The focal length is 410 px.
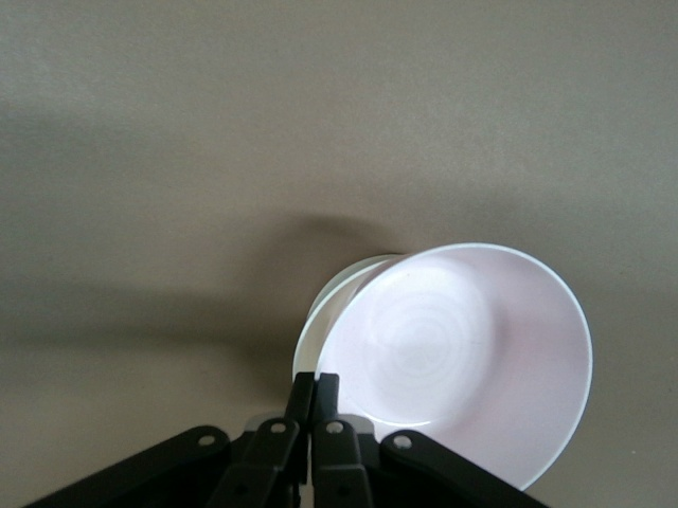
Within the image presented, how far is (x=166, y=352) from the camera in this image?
216 mm

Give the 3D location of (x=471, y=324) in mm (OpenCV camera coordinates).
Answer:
(62, 31, 195)

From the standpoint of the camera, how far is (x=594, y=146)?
0.767ft

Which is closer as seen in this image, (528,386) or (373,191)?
(528,386)

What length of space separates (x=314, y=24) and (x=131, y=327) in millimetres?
174

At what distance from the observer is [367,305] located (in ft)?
0.617

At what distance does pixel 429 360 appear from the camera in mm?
198

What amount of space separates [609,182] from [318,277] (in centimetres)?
18.1

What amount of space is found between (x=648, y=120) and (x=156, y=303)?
29.3 centimetres

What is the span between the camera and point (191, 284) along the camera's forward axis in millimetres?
210

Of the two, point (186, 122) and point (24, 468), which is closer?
point (186, 122)

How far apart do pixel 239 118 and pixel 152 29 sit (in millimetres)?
52

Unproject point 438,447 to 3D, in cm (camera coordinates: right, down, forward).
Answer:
(2.6, 5.1, 11.0)

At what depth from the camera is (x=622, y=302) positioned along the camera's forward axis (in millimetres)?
266

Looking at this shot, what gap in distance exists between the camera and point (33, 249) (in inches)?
7.59

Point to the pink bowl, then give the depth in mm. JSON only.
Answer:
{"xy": [466, 350], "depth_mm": 198}

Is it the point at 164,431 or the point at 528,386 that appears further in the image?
the point at 164,431

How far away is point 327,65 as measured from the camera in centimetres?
19.6
